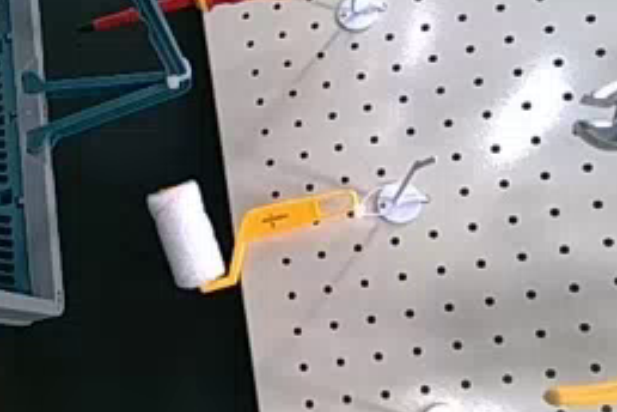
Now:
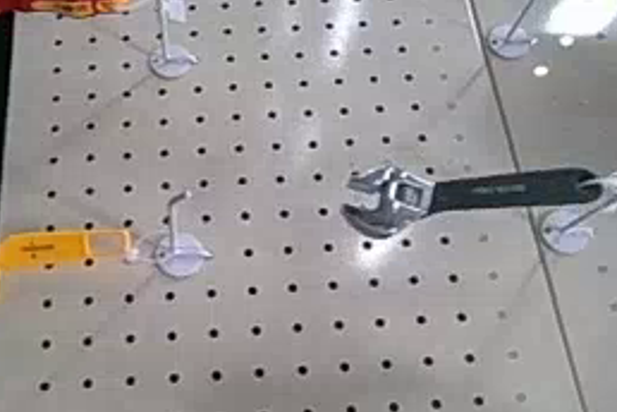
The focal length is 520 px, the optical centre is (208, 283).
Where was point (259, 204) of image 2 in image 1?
[469, 143]
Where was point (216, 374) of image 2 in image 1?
[448, 306]
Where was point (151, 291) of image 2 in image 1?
[377, 239]
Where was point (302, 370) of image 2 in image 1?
[531, 294]
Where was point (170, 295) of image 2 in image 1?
[396, 241]
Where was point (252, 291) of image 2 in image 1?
[472, 227]
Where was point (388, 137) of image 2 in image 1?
[603, 49]
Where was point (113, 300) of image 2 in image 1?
[344, 251]
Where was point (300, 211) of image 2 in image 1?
[511, 144]
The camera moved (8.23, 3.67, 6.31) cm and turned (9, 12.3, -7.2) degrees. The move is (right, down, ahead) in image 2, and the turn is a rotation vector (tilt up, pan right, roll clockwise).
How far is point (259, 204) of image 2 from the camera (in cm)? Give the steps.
Same point in image 1: (469, 143)
Lens distortion: small
Without the rotation = (469, 143) rotated by (-9, -12.3, 7.2) degrees = (346, 259)
Disparity in x = 346 - 259 = 87 px
Pixels from centre = 346 - 208 = 138 px
Depth = (focal length × move right - pixels from centre × move ahead) / disparity = (520 × 8.23 - 138 × 6.31) / 87 = (4279.6 - 870.78) / 87 = 3408.82 / 87 = 39.2 cm
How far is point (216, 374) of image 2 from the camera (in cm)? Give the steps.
Same point in image 1: (448, 306)
Lens distortion: small
Without the rotation = (448, 306) rotated by (-9, -12.3, 7.2) degrees = (318, 407)
Disparity in x = 318 - 216 = 102 px
Pixels from centre = 318 - 208 = 110 px
Depth = (focal length × move right - pixels from centre × move ahead) / disparity = (520 × 8.23 - 110 × 6.31) / 102 = (4279.6 - 694.1) / 102 = 3585.5 / 102 = 35.2 cm
